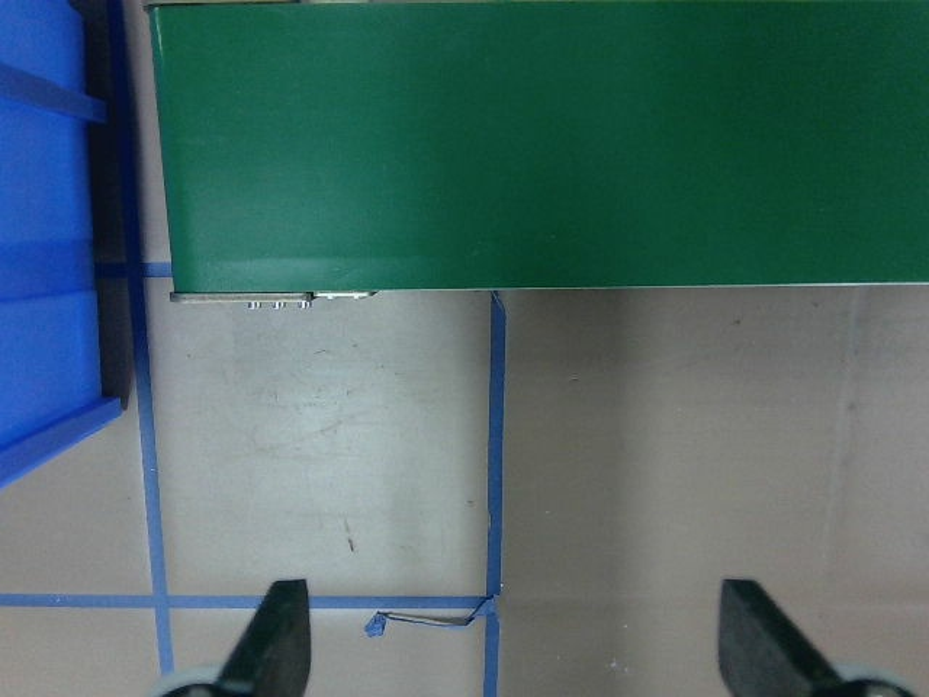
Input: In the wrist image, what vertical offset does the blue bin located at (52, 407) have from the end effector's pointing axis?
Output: 0.1cm up.
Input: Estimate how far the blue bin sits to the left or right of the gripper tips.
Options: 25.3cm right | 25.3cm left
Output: 25.3cm left
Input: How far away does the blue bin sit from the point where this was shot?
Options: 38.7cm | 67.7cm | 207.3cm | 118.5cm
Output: 38.7cm
